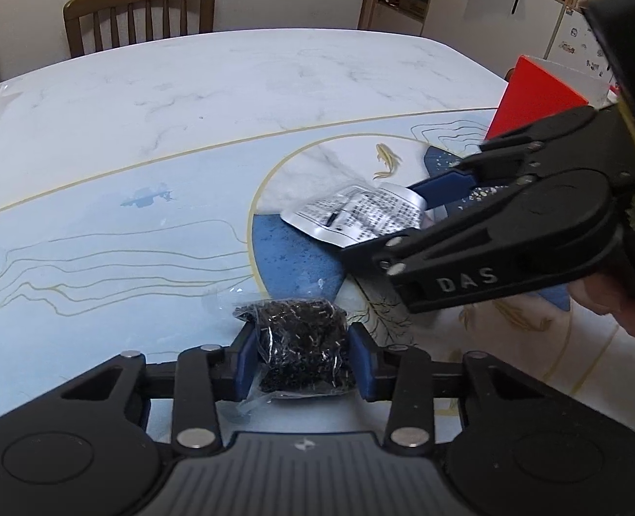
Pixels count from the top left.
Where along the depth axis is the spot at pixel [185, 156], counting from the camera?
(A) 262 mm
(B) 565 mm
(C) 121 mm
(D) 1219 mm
A
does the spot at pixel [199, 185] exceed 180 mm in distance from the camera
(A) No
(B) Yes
B
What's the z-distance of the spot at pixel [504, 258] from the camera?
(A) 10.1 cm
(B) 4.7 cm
A
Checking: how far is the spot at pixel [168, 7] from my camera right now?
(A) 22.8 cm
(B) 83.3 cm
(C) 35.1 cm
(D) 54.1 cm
B
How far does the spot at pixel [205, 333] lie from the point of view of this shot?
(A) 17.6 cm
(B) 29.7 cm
A
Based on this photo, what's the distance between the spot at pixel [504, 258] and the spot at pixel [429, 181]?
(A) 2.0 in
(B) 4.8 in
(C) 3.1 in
B
